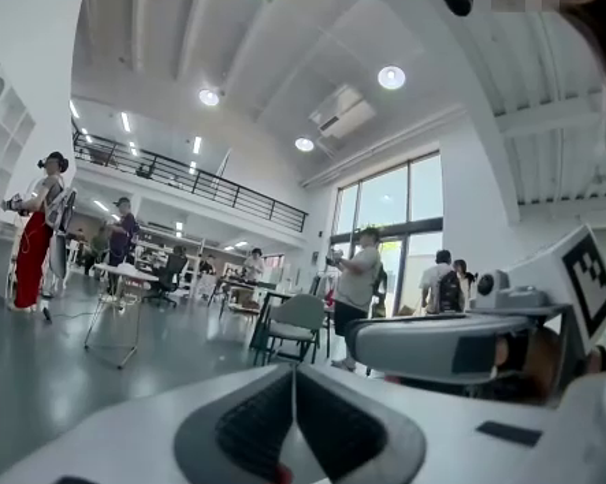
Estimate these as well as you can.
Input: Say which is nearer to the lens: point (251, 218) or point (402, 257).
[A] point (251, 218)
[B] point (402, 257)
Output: [B]
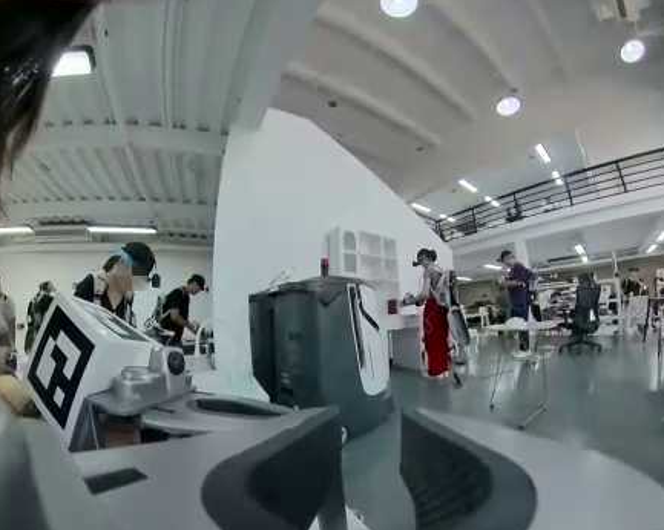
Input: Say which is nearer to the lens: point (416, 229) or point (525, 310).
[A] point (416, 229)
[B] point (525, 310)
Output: [B]
